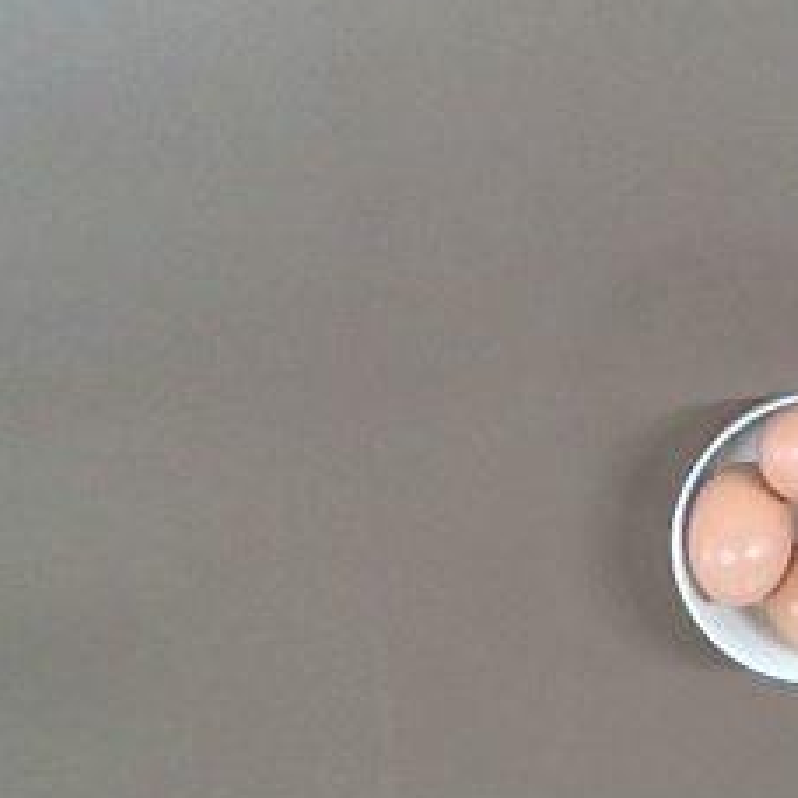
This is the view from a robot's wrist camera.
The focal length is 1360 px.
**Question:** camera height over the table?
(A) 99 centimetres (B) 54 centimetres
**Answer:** B

